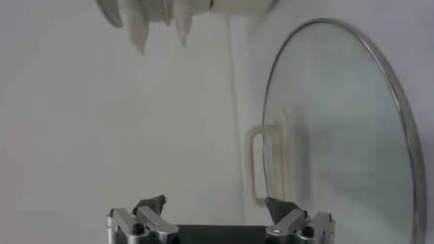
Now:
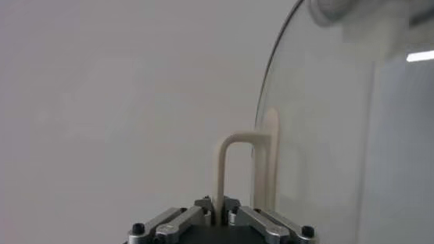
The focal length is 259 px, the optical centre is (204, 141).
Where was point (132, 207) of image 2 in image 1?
[27, 228]
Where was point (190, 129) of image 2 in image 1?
[80, 143]
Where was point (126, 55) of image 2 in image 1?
[12, 80]
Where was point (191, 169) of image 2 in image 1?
[84, 181]
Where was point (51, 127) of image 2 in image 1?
out of view
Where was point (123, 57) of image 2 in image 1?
[10, 82]
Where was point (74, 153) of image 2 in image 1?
out of view
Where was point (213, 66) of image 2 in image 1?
[97, 83]
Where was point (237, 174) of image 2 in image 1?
[129, 180]
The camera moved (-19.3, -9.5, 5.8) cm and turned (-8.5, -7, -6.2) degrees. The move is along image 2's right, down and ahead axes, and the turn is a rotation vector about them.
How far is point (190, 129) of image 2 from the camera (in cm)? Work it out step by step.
In image 1: (80, 143)
Lens distortion: small
With the camera's turn undone = (80, 143) rotated by (8.5, 7, 6.2) degrees = (118, 94)
Shift in x = 118 − 190 = -72 px
Pixels from centre = 118 − 204 = -86 px
Depth = (focal length × move right − pixels from centre × move ahead) / shift = (259 × (-19.3) − (-86) × 5.8) / (-72) = (-4998.7 − (-498.8)) / (-72) = -4499.9 / (-72) = 62.5 cm
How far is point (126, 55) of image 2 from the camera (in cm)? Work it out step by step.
In image 1: (12, 80)
Lens distortion: small
With the camera's turn undone = (12, 80) rotated by (8.5, 7, 6.2) degrees = (58, 26)
Shift in x = 58 − 126 = -68 px
Pixels from centre = 58 − 204 = -146 px
Depth = (focal length × move right − pixels from centre × move ahead) / shift = (259 × (-19.3) − (-146) × 5.8) / (-68) = (-4998.7 − (-846.8)) / (-68) = -4151.9 / (-68) = 61.1 cm
